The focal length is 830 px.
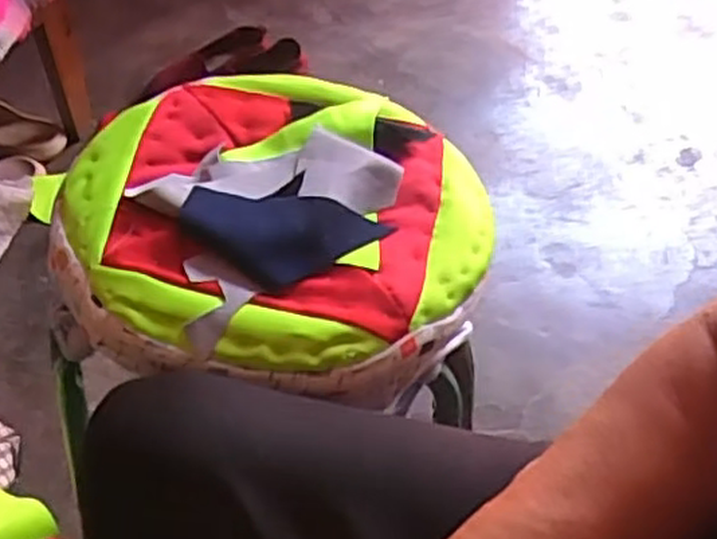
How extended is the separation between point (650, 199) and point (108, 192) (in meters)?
0.908

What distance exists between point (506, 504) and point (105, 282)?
270 mm

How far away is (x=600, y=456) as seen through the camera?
38.0 centimetres

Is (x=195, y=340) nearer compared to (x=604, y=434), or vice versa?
(x=604, y=434)

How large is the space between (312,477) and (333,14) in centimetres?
135.8

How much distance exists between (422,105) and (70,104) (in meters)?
0.586

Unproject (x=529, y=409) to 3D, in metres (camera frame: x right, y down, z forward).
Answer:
(0.196, 0.161, 0.996)

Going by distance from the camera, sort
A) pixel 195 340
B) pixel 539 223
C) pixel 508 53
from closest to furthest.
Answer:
1. pixel 195 340
2. pixel 539 223
3. pixel 508 53

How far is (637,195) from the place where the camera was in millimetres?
1247

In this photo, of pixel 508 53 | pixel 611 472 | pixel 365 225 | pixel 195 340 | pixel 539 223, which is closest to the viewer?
pixel 611 472

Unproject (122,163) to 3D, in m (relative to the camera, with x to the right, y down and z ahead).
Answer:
(-0.168, -0.076, 0.574)

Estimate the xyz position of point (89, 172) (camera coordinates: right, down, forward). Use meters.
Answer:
(-0.190, -0.068, 0.567)

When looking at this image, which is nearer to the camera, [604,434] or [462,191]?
[604,434]

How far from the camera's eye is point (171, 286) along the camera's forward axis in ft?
1.632

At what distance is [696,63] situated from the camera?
5.024ft

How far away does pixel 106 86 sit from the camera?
153.5cm

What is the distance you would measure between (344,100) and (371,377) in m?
0.244

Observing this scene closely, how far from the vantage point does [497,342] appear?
1.061 m

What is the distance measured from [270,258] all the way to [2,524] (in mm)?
439

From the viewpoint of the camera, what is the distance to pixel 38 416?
0.940 metres

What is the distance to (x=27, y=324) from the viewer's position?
1023mm

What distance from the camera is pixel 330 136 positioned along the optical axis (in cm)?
58.1
